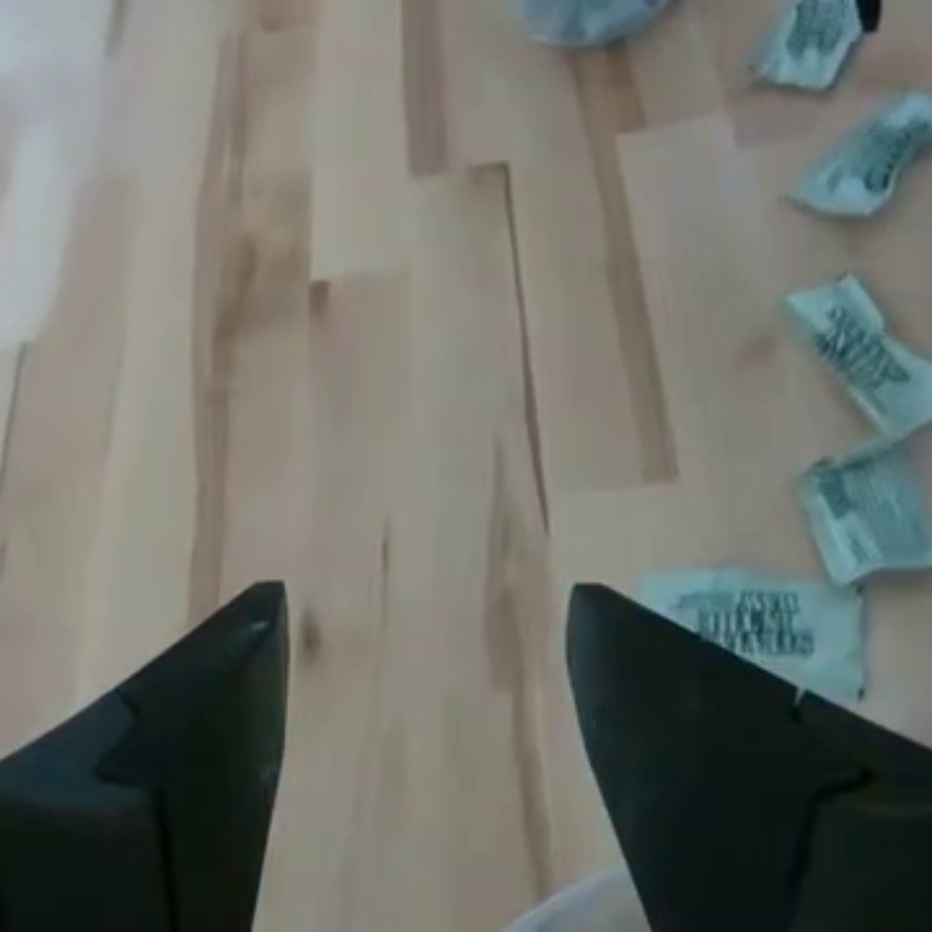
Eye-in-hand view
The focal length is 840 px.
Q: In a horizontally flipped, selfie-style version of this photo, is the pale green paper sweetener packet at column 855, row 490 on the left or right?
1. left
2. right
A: 1
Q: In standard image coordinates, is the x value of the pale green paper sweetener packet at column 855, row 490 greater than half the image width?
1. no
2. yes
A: 2
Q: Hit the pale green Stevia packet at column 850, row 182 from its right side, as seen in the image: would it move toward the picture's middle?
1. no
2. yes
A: 2
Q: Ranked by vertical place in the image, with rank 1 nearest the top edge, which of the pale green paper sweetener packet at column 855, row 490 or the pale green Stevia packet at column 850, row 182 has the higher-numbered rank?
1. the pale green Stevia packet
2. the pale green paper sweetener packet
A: 2
